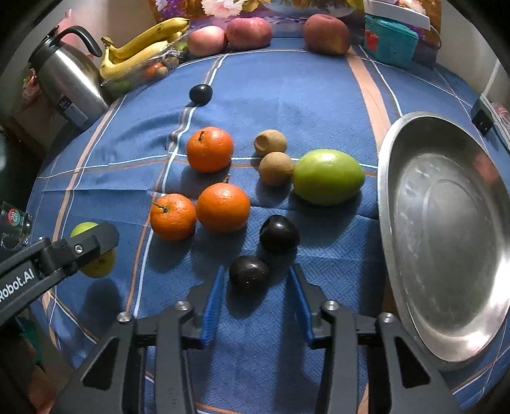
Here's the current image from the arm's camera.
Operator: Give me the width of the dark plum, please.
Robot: 2.5 centimeters
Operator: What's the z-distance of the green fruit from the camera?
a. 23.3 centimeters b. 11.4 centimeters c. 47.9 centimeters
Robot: b
